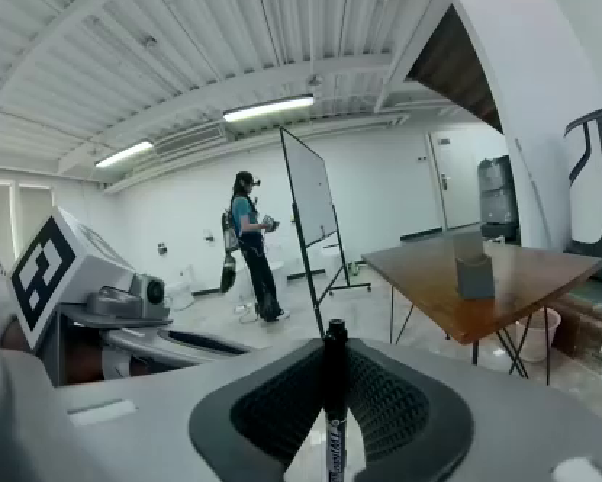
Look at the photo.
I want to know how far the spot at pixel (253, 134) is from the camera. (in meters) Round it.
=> Somewhere near 3.72 m.
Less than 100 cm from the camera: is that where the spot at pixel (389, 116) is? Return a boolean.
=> false
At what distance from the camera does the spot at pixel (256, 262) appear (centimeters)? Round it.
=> Around 236 cm.
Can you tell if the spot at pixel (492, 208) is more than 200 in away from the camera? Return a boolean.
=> false
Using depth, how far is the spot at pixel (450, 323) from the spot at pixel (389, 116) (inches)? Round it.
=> Straight line: 147 in.
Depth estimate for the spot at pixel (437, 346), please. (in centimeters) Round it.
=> I'd say 119 cm.
